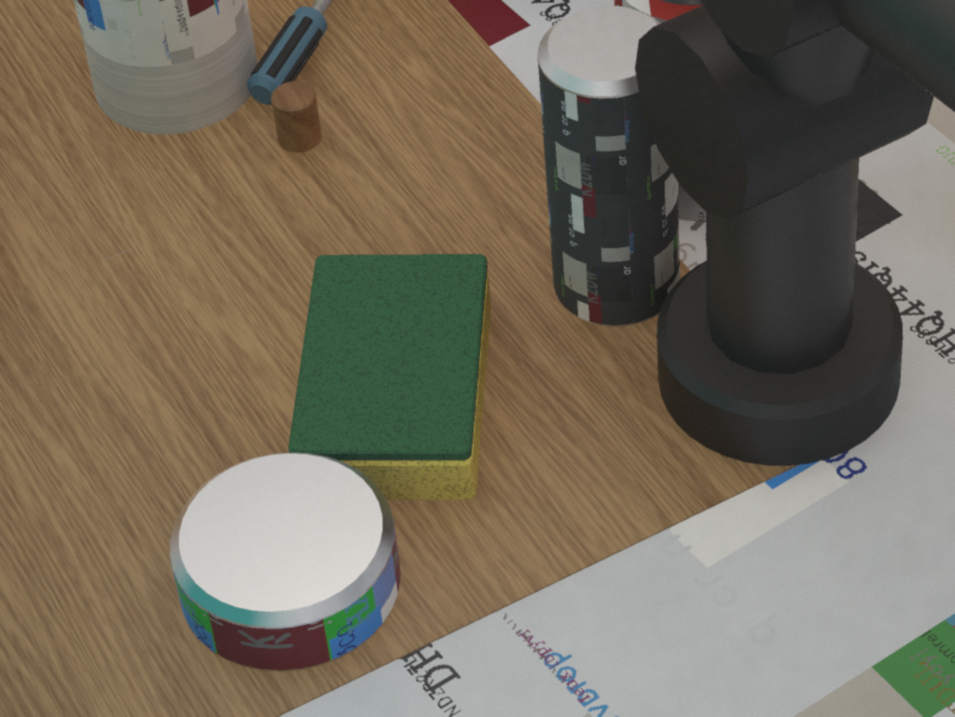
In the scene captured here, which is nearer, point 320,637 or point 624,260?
point 320,637

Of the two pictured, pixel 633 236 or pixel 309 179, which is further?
pixel 309 179

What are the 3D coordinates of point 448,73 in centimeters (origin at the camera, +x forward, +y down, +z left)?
(126.9, -13.0, 1.3)

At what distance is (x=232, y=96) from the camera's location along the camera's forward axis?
4.115 ft

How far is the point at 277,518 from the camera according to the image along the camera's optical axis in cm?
104.6

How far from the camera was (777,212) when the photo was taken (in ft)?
3.335

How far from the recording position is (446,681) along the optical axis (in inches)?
40.65

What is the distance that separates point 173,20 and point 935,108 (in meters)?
0.339

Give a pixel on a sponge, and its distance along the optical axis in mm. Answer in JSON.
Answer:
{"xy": [396, 371], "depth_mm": 1100}

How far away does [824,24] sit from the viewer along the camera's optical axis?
905 mm

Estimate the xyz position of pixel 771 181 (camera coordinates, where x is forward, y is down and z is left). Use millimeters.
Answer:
(981, -63, -104)

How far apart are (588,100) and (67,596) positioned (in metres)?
0.277

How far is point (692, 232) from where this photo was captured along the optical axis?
1.188 metres

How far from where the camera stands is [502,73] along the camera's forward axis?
126.6cm

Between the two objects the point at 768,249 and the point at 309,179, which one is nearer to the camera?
the point at 768,249

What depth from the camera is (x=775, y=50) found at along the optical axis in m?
0.911

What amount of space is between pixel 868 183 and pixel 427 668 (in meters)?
0.315

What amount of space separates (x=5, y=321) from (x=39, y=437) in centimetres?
7.1

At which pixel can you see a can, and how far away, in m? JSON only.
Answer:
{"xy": [285, 561], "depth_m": 1.031}
